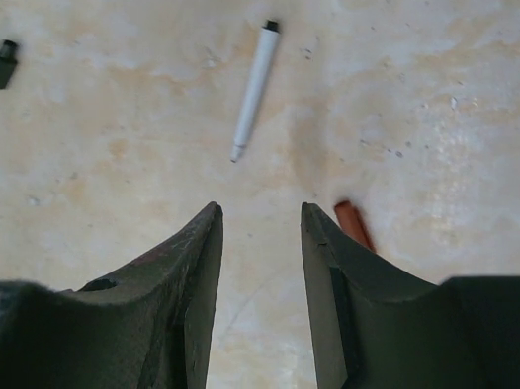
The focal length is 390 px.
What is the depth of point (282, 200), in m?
0.240
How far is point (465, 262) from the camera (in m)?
0.225
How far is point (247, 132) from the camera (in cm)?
23.3
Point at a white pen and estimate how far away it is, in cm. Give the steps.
Pixel: (269, 34)
Edges: (238, 158), (273, 21)
Apparent size = √((273 - 238)² + (158 - 21)²) = 141 px
Real size ≈ 8.2 cm
Depth = focal length · real size / apparent size = 390 · 8.2 / 141 = 22.7 cm
